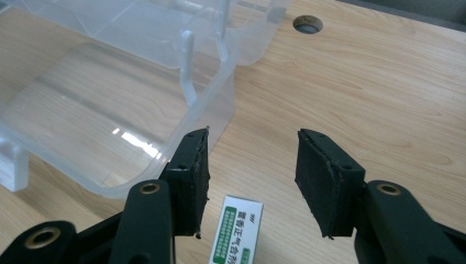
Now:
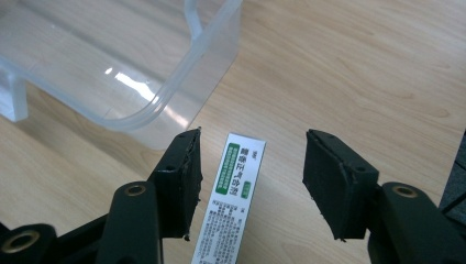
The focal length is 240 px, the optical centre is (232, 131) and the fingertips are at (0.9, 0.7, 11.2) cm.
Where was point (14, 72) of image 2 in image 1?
[19, 144]
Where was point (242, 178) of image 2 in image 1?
[240, 245]
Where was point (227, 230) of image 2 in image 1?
out of view
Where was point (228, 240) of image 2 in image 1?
out of view
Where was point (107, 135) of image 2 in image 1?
[105, 200]
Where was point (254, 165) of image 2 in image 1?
[252, 229]
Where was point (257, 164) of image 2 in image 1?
[256, 228]
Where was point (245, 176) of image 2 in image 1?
[243, 242]
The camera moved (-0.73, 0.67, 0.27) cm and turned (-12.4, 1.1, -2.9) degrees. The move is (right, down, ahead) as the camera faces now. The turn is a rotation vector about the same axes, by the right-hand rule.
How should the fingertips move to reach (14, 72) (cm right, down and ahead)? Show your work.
Match in image 1: (19, 144)
Lens distortion: small
With the camera's turn undone = (19, 144) rotated by (12.4, -1.1, 2.9) degrees = (8, 80)
Parallax in y = 80 - 72 = 8 px, too small to triangulate
Estimated depth ≈ 19.2 cm
Right of the camera ≈ -17.6 cm
Down from the camera ≈ -4.8 cm
From the fingertips = (right, down, depth) - fingertips = (-17.6, -4.8, 19.2) - (0.9, 0.7, 11.2) = (-18.5, -5.5, 8.0) cm
Would closing now pinch that exact spot? no
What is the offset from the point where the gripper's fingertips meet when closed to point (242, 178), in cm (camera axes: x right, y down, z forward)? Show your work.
Match in image 1: (240, 245)
Lens distortion: small
With the camera's turn undone = (240, 245) rotated by (12.4, -1.1, 2.9) degrees = (231, 187)
Parallax in x = 231 - 242 = -11 px
Pixels from centre = 231 - 232 = -1 px
Depth = (focal length · move right - pixels from centre · move ahead) / parallax = (240 · (-0.73) - (-1) · 0.27) / (-11) = (-175.2 - (-0.27)) / (-11) = -174.93 / (-11) = 15.9 cm
Right of the camera = (x - centre x) · depth / focal length = (242 - 232) · 15.9 / 240 = 0.7 cm
Down from the camera = (y - centre y) · depth / focal length = (178 - 131) · 15.9 / 240 = 3.1 cm
From the fingertips = (right, down, depth) - fingertips = (0.7, 3.1, 15.9) - (0.9, 0.7, 11.2) = (-0.2, 2.4, 4.7) cm
Would closing now pinch that exact spot? no
